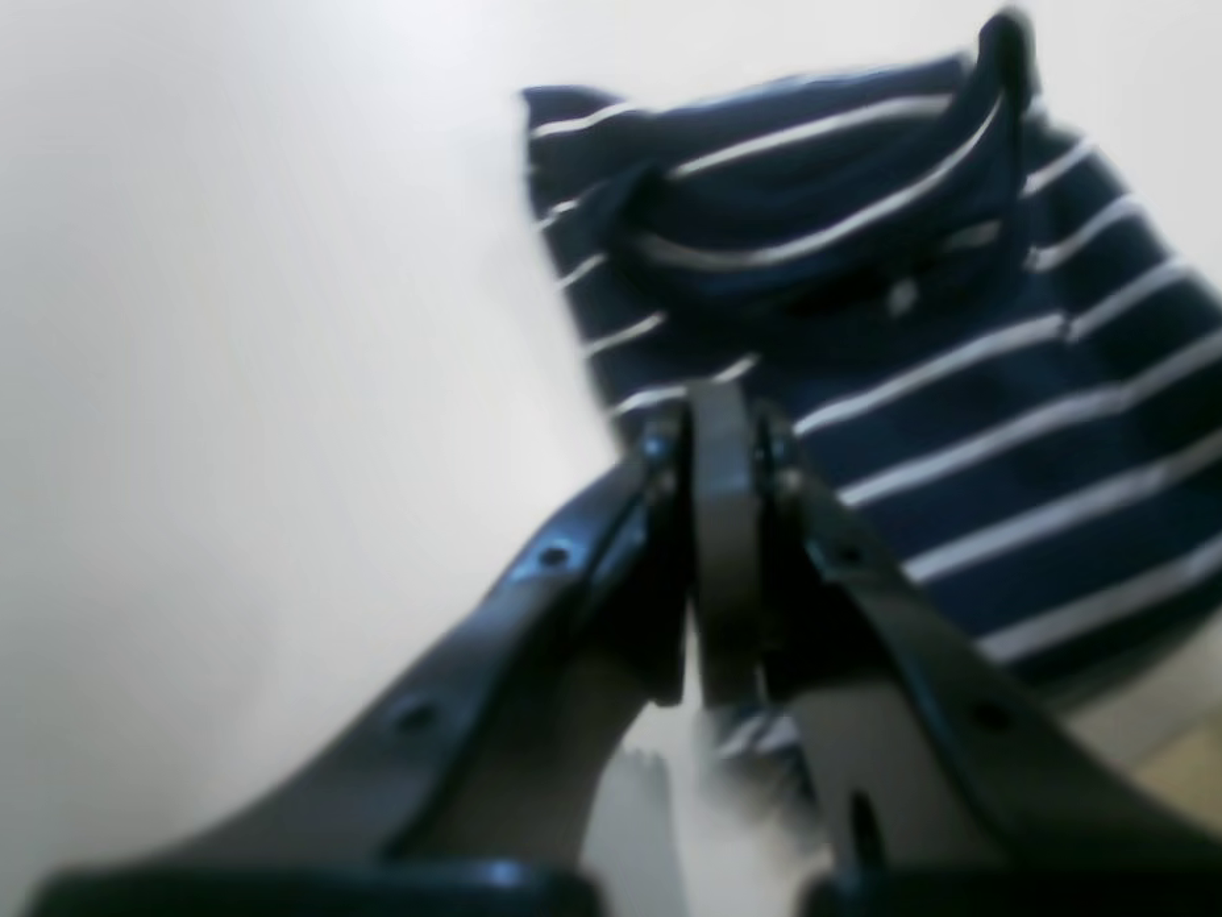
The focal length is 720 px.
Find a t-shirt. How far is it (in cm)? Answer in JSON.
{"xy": [853, 241], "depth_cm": 23.6}
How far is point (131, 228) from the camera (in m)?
0.219
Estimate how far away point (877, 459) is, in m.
0.225
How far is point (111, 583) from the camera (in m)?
0.187
